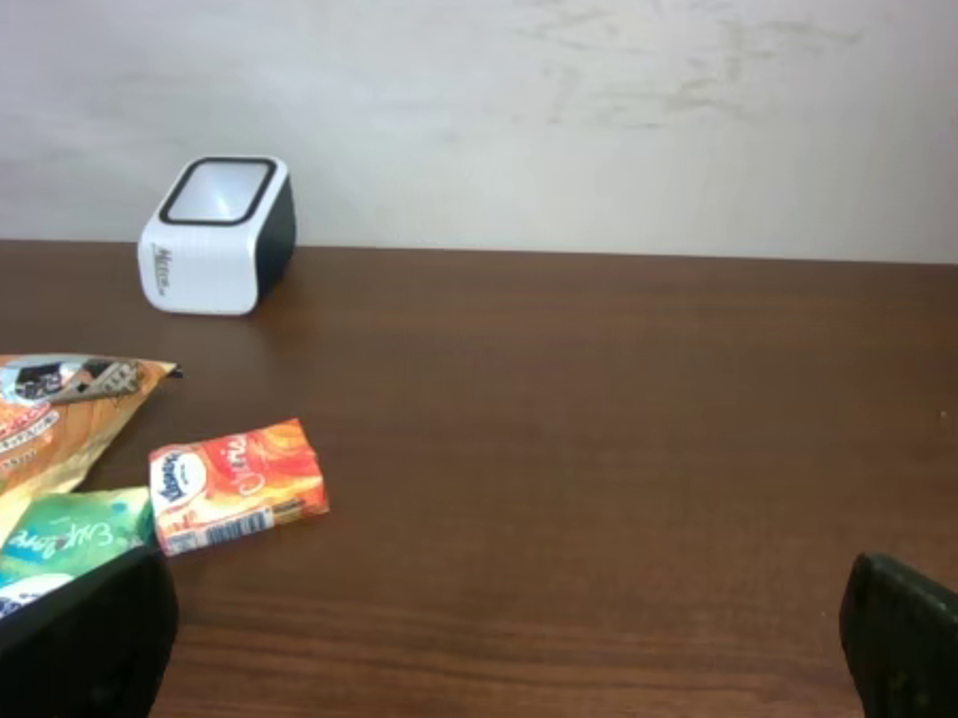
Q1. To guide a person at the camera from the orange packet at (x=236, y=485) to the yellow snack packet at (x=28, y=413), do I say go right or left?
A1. left

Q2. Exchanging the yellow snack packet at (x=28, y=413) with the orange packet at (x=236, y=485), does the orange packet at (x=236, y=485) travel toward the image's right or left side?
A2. left

